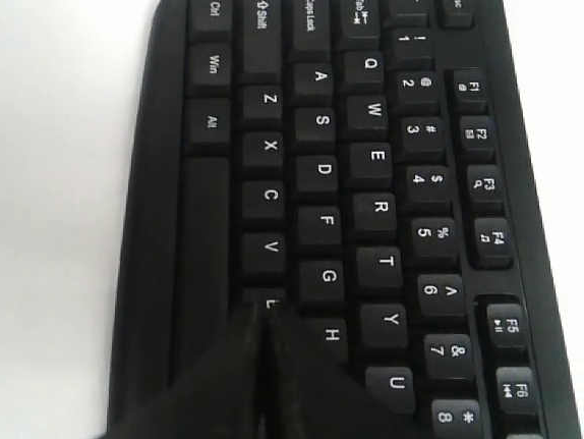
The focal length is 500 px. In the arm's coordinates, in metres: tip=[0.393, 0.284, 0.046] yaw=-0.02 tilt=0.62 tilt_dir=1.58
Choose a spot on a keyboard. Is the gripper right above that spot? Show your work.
Keyboard: at (332, 165)
Going straight down, the gripper lands at: (262, 362)
Offset right in the image ≈ 0.023 m
Offset up in the image ≈ 0.066 m
Image right, in the arm's axes = (cos(yaw), sin(yaw)) = (cos(-0.02), sin(-0.02)) = (1.000, -0.020)
Image up, in the arm's axes = (-sin(yaw), cos(yaw)) = (0.020, 1.000)
Move = offset right × image right + offset up × image up = 0.023 × (1.000, -0.020) + 0.066 × (0.020, 1.000) = (0.024, 0.066) m
Goal = tip + move = (0.393, 0.284) + (0.024, 0.066) = (0.417, 0.350) m
Length of the move = √(0.024² + 0.066²) = 0.070 m
Lined up (within 0.02 m)? 0.070 ≥ 0.02, so no
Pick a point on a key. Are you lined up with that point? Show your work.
Key: at (456, 417)
Going straight down, the gripper lands at: (262, 362)
Offset right in the image ≈ 0.057 m
Offset up in the image ≈ -0.014 m
Image right, in the arm's axes = (cos(yaw), sin(yaw)) = (cos(-0.02), sin(-0.02)) = (1.000, -0.020)
Image up, in the arm's axes = (-sin(yaw), cos(yaw)) = (0.020, 1.000)
Move = offset right × image right + offset up × image up = 0.057 × (1.000, -0.020) + (-0.014) × (0.020, 1.000) = (0.057, -0.015) m
Goal = tip + move = (0.393, 0.284) + (0.057, -0.015) = (0.450, 0.269) m
Length of the move = √(0.057² + (-0.015)²) = 0.059 m
Lined up (within 0.02 m)? 0.059 ≥ 0.02, so no
